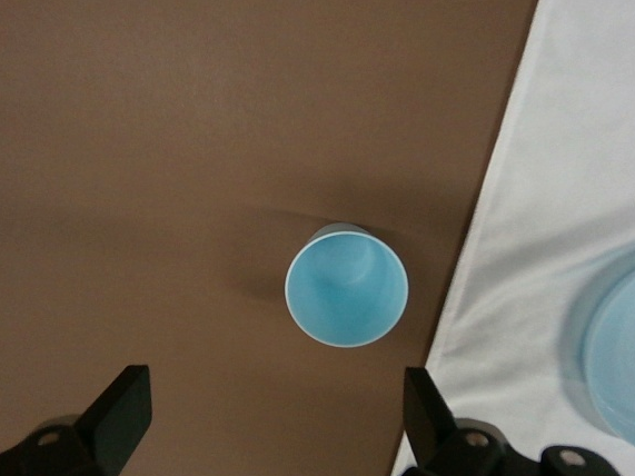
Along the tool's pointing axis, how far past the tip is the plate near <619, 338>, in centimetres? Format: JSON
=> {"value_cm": 18.9}
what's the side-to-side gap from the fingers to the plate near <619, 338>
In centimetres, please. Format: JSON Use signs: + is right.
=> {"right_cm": 27.3}
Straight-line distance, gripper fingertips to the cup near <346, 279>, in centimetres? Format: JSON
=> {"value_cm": 19.8}
